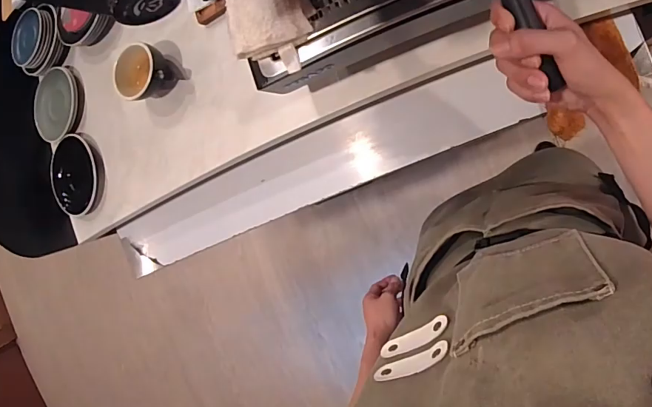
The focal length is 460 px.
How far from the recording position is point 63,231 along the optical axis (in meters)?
0.833

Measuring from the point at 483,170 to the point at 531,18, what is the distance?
1.081 metres

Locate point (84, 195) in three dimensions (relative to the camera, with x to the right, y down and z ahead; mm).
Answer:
(-457, -14, 765)

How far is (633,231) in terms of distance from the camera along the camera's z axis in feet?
1.327

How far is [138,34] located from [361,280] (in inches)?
43.95

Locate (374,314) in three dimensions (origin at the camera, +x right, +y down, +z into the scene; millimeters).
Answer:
(73, 173, 695)

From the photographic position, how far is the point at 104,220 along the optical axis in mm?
777

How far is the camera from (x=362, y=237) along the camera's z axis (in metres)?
1.539

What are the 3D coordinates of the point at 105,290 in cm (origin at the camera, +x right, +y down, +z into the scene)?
(-112.2, 41.6, 205.8)

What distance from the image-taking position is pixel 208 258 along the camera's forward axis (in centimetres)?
178.2

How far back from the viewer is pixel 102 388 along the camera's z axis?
7.294 ft

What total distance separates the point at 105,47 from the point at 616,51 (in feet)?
2.737

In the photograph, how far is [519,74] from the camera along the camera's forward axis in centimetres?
34.8

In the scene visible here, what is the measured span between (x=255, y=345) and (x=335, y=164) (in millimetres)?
1269

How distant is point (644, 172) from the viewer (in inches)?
13.22

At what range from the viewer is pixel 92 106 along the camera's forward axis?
0.757 metres
